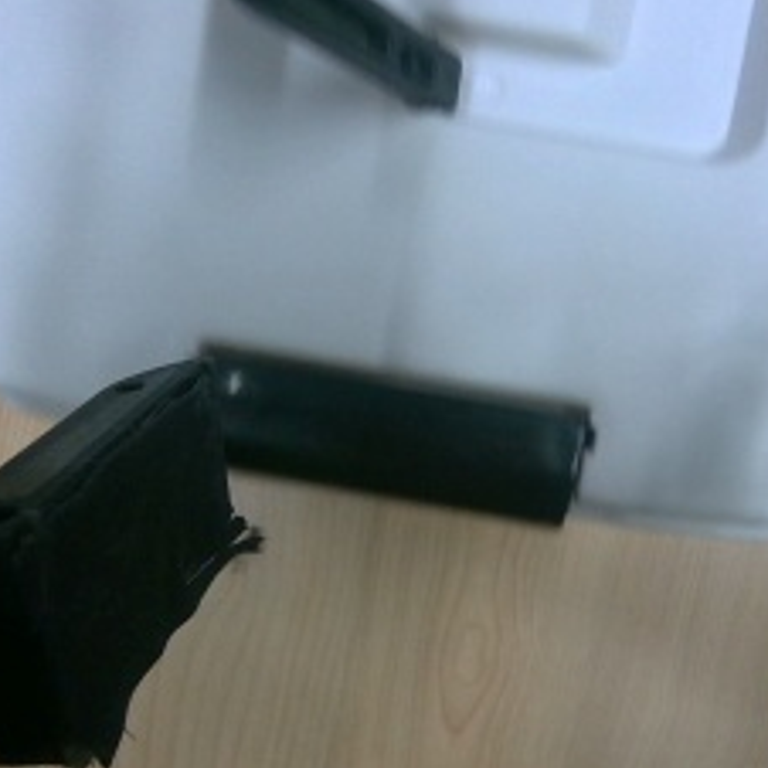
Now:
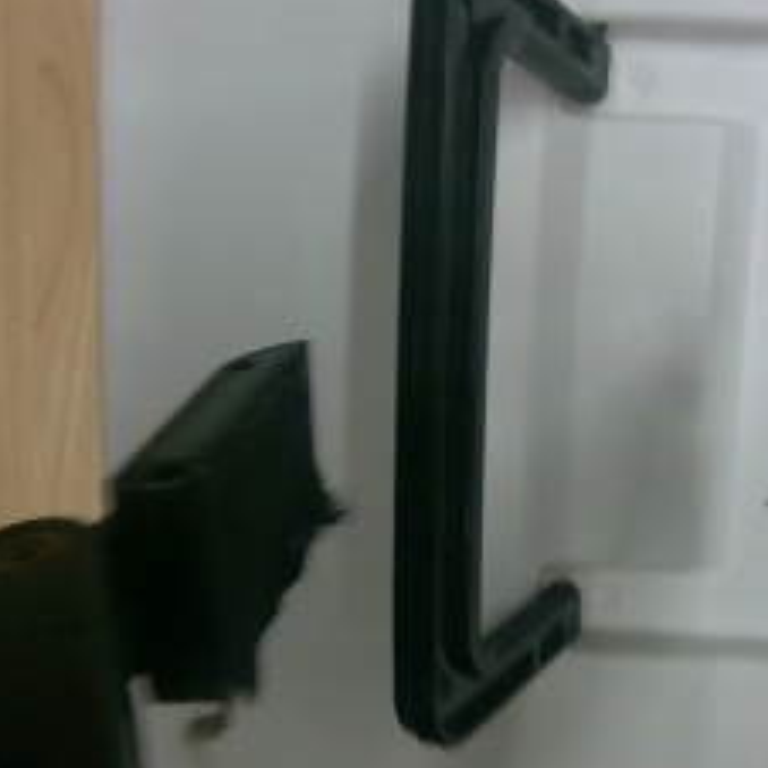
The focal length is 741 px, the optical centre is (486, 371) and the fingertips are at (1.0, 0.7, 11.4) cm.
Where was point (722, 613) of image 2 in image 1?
[617, 119]
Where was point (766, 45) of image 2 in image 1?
out of view
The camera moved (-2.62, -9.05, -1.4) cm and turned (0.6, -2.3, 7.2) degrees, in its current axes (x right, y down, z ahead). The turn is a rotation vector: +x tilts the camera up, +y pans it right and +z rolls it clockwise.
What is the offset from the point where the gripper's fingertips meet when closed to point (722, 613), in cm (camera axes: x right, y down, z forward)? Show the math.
Same point in image 1: (617, 119)
Lens distortion: small
Without the rotation = (617, 119) rotated by (-0.6, 2.3, -7.2) degrees = (615, 110)
Shift in y = 110 - 613 = -503 px
Pixels from centre = 110 - 371 = -261 px
Depth = (focal length * move down - pixels from centre * move ahead) / shift = (741 * (-9.05) - (-261) * (-1.4)) / (-503) = (-6706.05 - 365.4) / (-503) = -7071.45 / (-503) = 14.1 cm
Right of the camera = (x - centre x) * depth / focal length = (722 - 486) * 14.1 / 741 = 4.5 cm
Down from the camera = (y - centre y) * depth / focal length = (613 - 371) * 14.1 / 741 = 4.6 cm
Offset = (right, down, depth) - fingertips = (4.5, 4.6, 14.1) - (1.0, 0.7, 11.4) = (3.5, 3.9, 2.7) cm
Between the fingers? no
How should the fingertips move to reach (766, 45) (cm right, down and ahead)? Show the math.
Same point in image 1: out of view, so can't triangulate
Depth ≈ 13.2 cm
Right of the camera = (x - centre x) * depth / focal length = (766 - 486) * 13.2 / 741 = 5.0 cm
Down from the camera = (y - centre y) * depth / focal length = (45 - 371) * 13.2 / 741 = -5.8 cm
Offset = (right, down, depth) - fingertips = (5.0, -5.8, 13.2) - (1.0, 0.7, 11.4) = (4.0, -6.5, 1.8) cm
Between the fingers? no
